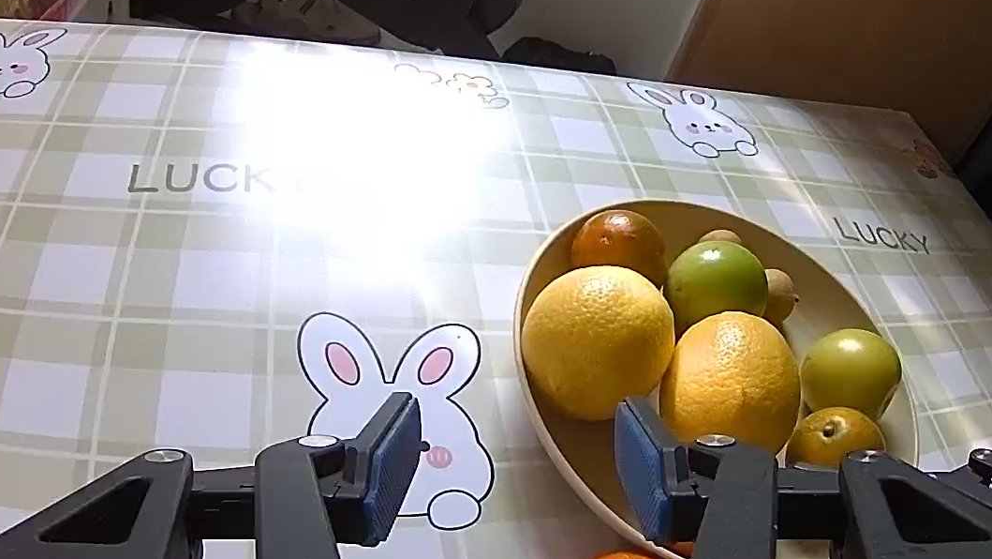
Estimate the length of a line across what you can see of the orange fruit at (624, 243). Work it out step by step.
True size ≈ 3.8 cm
Opposite edges: (577, 233), (665, 253)
Apparent size = sqrt((665 - 577)^2 + (253 - 233)^2) = 90 px
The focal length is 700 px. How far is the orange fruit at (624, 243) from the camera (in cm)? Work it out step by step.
Distance from the camera = focal length * true size / apparent size = 700 * 3.8 / 90 = 29.6 cm
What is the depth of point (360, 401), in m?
0.252
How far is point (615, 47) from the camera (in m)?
1.364
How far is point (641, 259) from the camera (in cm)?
28.7
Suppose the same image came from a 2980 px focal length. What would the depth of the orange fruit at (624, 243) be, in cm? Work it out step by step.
Distance from the camera = focal length * true size / apparent size = 2980 * 3.8 / 90 = 125.8 cm
